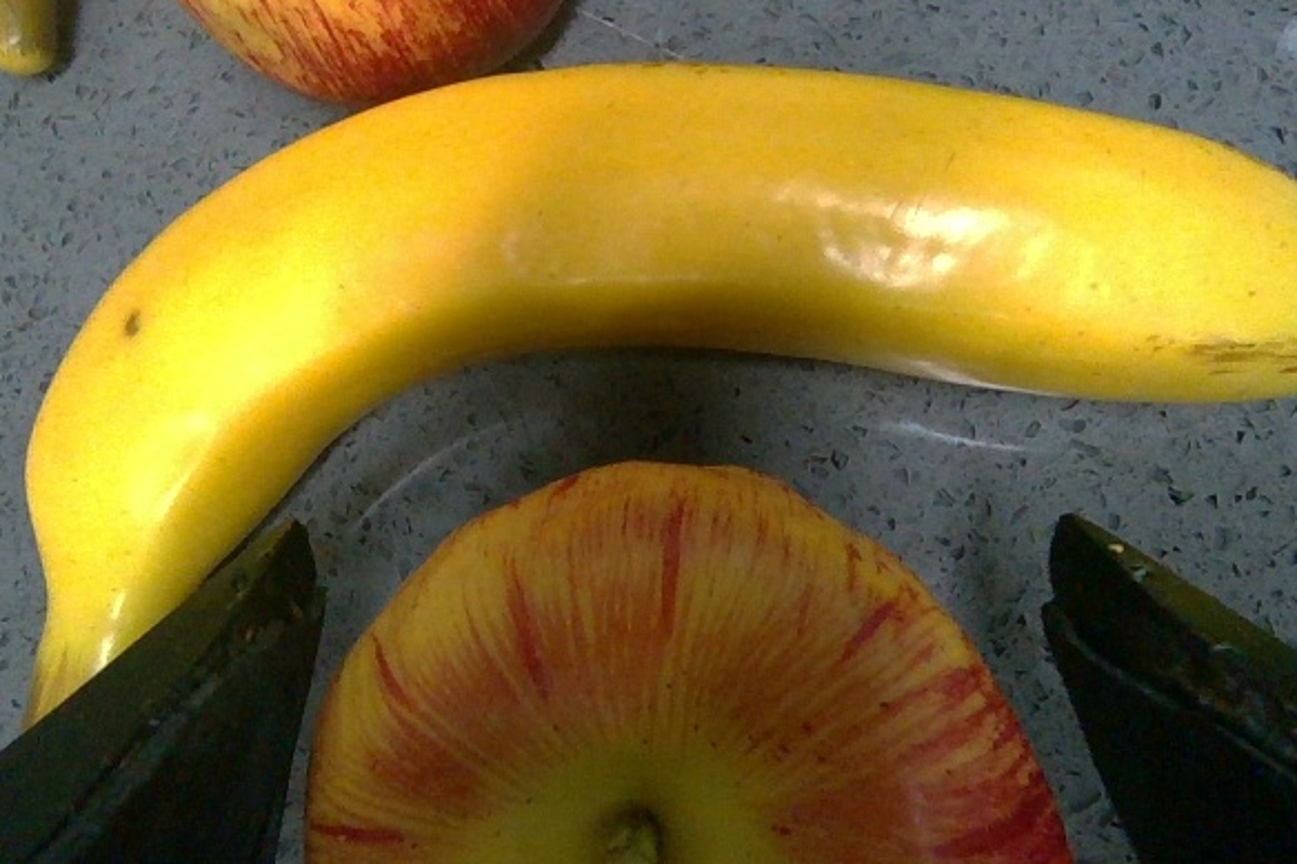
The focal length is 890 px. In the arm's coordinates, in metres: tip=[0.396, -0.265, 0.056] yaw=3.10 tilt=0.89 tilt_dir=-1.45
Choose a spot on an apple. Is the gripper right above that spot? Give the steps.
Apple: pixel (676, 689)
Going straight down, the gripper lands at: (675, 504)
Gap right in the image: about 0.002 m
Gap up in the image: about -0.019 m
Image right, in the arm's axes = (cos(yaw), sin(yaw)) = (cos(3.10), sin(3.10)) = (-0.999, 0.042)
Image up, in the arm's axes = (-sin(yaw), cos(yaw)) = (-0.042, -0.999)
Move = gap right * image right + gap up * image up = 0.002 * (-0.999, 0.042) + (-0.019) * (-0.042, -0.999) = (-0.001, 0.019) m
Target = tip + move = (0.396, -0.265) + (-0.001, 0.019) = (0.395, -0.246) m
Distance to move = sqrt((-0.001)^2 + 0.019^2) = 0.019 m
Lined up (within 0.02 m)? 0.019 < 0.02, so yes
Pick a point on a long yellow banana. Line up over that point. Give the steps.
Long yellow banana: pixel (654, 243)
Going straight down, the gripper lands at: (675, 504)
Gap right in the image: about -0.002 m
Gap up in the image: about 0.032 m
Image right, in the arm's axes = (cos(yaw), sin(yaw)) = (cos(3.10), sin(3.10)) = (-0.999, 0.042)
Image up, in the arm's axes = (-sin(yaw), cos(yaw)) = (-0.042, -0.999)
Move = gap right * image right + gap up * image up = -0.002 * (-0.999, 0.042) + 0.032 * (-0.042, -0.999) = (0.001, -0.032) m
Target = tip + move = (0.396, -0.265) + (0.001, -0.032) = (0.397, -0.297) m
Distance to move = sqrt(0.001^2 + (-0.032)^2) = 0.032 m
Lined up to begin with (within 0.02 m)? 0.032 >= 0.02, so no
